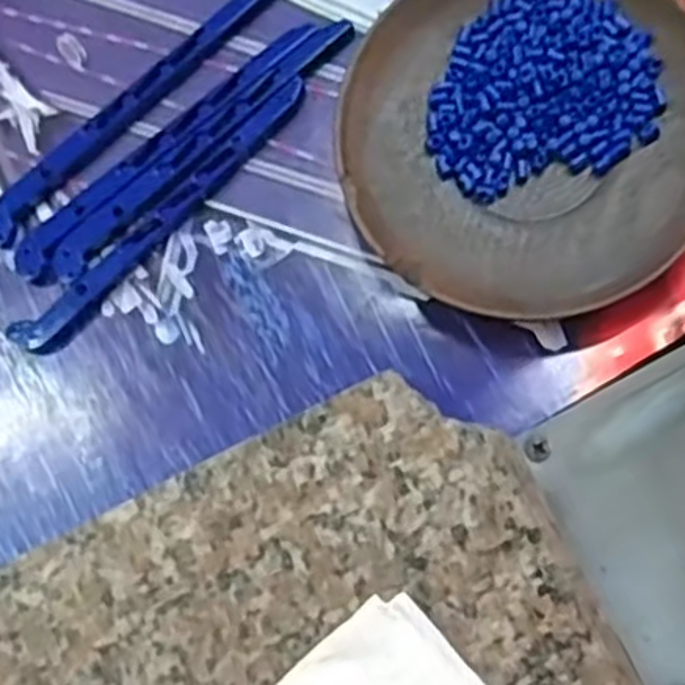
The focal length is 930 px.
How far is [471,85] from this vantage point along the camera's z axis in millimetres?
291

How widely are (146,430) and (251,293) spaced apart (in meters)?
0.05

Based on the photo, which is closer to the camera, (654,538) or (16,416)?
(654,538)

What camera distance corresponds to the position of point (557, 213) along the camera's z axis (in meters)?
0.28

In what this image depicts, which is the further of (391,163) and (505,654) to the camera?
(391,163)

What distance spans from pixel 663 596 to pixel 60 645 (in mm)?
167

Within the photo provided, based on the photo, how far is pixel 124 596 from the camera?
0.26 m

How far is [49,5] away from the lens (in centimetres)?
33.1

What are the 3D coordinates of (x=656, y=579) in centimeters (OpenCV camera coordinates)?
(8.8, 6.7, 25.2)

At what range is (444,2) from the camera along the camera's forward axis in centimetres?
29.6

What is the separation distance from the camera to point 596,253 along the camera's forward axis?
27.3 centimetres

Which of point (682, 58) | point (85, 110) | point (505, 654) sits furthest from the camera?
point (85, 110)

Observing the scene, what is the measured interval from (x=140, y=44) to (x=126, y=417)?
0.12m

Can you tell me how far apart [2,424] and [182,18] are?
0.15 meters

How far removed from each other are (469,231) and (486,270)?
0.01 m

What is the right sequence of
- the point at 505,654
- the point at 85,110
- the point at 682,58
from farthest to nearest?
the point at 85,110 > the point at 682,58 > the point at 505,654

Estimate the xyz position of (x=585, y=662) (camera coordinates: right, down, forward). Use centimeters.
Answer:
(6.4, 8.4, 23.6)

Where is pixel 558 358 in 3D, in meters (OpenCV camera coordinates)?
(0.065, 0.005, 0.275)

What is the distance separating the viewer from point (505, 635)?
0.24 metres

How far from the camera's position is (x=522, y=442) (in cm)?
26.8

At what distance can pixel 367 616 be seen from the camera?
23.5cm

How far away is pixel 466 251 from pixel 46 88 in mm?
153
